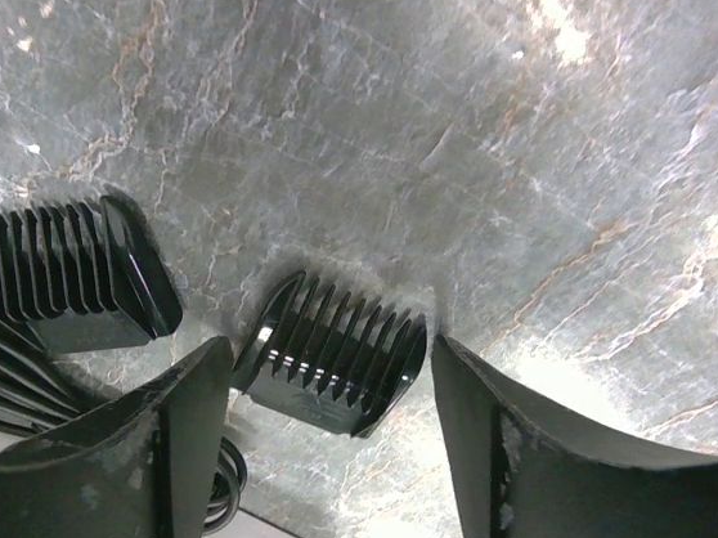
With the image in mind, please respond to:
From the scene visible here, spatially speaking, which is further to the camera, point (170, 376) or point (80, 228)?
point (80, 228)

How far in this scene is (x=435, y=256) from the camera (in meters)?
0.14

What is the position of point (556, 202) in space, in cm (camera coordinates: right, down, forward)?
(4.8, -1.6, 12.6)

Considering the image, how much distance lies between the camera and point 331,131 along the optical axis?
119 mm

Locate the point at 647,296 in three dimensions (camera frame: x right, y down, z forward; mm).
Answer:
(78, 8, 138)

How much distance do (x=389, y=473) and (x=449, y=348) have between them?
0.257ft

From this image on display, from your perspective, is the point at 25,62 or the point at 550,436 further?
the point at 25,62

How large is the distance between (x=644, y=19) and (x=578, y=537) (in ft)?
0.32

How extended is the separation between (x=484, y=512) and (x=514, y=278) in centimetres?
6.4

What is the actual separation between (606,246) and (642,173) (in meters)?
0.02

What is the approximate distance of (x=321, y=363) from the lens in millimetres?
147

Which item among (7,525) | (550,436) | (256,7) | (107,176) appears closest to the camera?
(7,525)

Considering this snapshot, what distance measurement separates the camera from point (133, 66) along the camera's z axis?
0.371 ft

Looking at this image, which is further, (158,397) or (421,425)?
(421,425)

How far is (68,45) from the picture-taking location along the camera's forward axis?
4.37 inches

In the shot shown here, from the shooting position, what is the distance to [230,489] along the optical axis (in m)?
0.16

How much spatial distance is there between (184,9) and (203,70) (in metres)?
0.01

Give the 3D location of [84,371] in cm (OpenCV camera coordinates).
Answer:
(-9.4, 3.5, 16.6)

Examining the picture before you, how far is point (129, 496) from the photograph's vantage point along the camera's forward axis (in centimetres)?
7.0

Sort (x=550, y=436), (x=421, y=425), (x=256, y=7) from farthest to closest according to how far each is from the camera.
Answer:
(x=421, y=425) > (x=256, y=7) > (x=550, y=436)

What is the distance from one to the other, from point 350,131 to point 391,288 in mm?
46

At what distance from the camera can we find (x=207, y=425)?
0.11 m

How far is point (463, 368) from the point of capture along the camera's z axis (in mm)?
114
